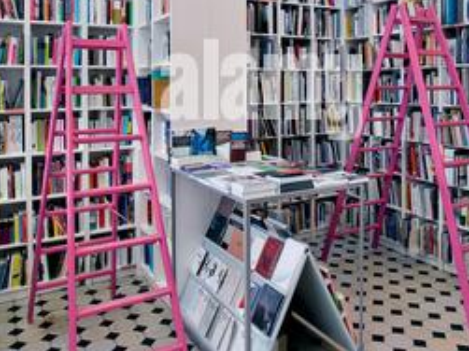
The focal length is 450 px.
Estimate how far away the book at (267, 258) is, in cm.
227.4
